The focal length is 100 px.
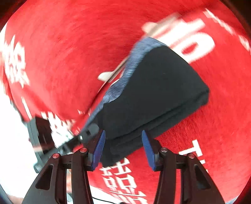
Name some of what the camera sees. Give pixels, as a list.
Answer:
- waistband [135, 63]
- red cloth [71, 47]

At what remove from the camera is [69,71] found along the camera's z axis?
309 millimetres

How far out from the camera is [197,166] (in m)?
0.05

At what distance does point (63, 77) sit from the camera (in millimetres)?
318

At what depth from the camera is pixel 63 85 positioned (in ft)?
1.12
